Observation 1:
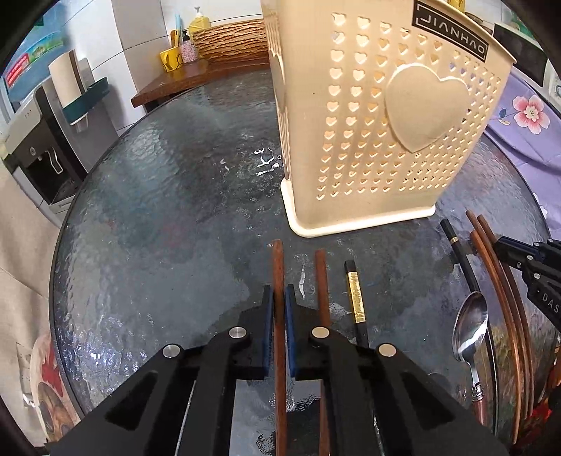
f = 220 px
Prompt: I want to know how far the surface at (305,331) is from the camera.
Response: 80 millimeters

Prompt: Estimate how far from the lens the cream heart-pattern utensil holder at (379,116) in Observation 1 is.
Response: 75 millimeters

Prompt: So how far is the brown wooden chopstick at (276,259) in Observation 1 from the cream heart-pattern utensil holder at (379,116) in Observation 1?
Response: 103 millimeters

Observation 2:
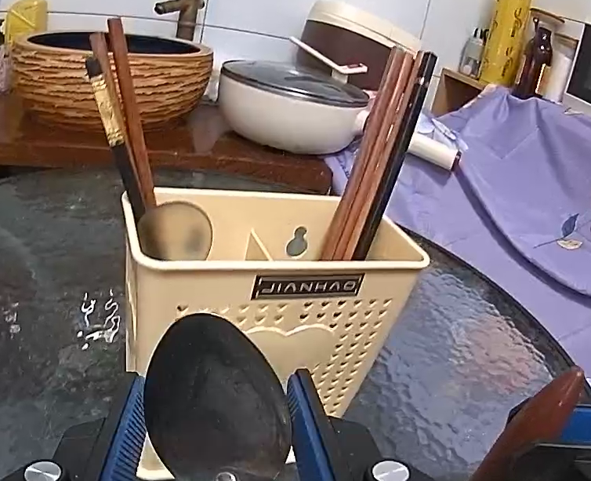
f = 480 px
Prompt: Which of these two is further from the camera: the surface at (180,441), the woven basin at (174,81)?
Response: the woven basin at (174,81)

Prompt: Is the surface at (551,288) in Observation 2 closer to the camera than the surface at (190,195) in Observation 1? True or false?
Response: false

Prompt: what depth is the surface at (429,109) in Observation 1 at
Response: 69 millimeters

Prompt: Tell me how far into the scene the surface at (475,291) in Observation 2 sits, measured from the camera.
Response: 567 millimeters

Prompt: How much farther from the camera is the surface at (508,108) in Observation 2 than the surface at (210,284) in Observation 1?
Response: 915 millimeters

